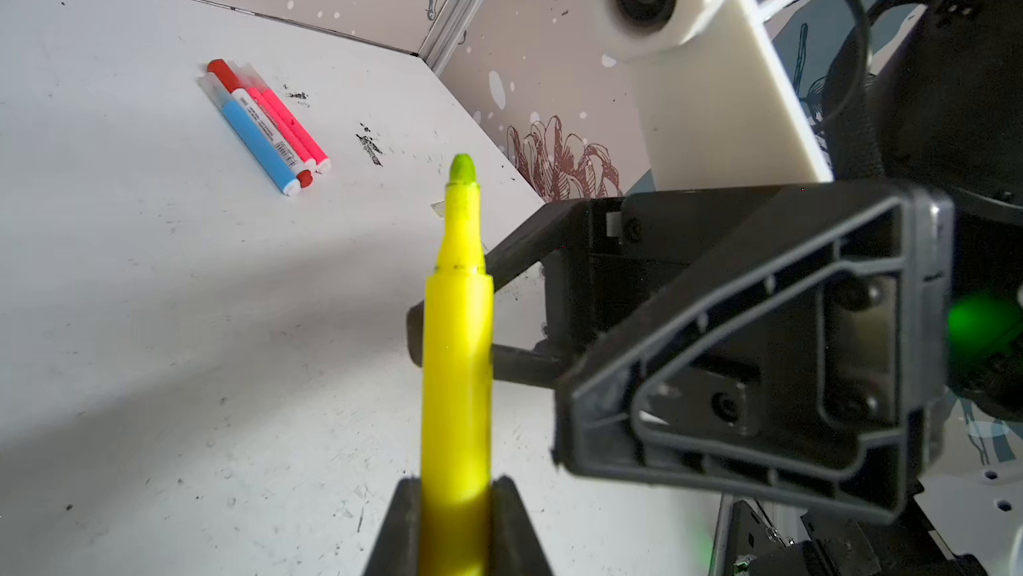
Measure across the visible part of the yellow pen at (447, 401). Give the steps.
Real size: about 1.4 cm
Opposite edges: (422, 401), (491, 401)
Size in the image = 491 - 422 = 69 px
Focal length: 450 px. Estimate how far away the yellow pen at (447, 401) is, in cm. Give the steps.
Distance from the camera = focal length * real size / size in the image = 450 * 1.4 / 69 = 9.1 cm
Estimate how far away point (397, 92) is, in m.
0.633
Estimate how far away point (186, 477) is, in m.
0.210
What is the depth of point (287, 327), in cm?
29.2
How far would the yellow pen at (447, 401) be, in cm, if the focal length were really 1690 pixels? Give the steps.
Distance from the camera = focal length * real size / size in the image = 1690 * 1.4 / 69 = 34.3 cm
